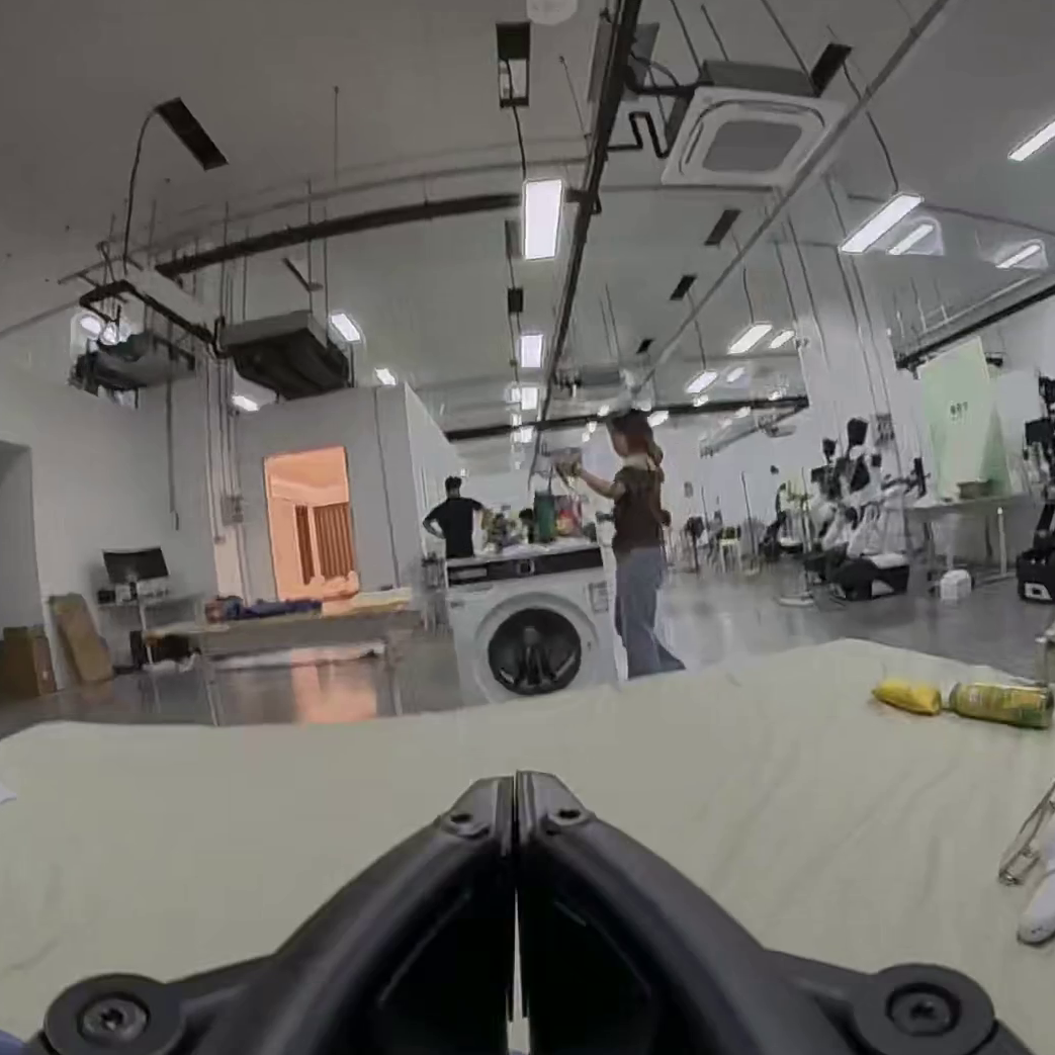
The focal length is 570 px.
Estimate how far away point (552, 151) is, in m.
5.657
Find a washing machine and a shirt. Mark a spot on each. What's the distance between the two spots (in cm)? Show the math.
Washing machine: pixel (532, 624), depth: about 215.7 cm
Shirt: pixel (451, 516), depth: about 624.7 cm
Gap in the image plane: about 96.8 cm
Depth gap = 624.7 - 215.7 = 409.0 cm
Total distance = sqrt(gap in the image plane^2 + depth gap^2) = sqrt(96.8^2 + 409.0^2) = 420.3 cm
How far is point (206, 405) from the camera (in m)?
6.259
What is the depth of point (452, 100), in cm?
467.4
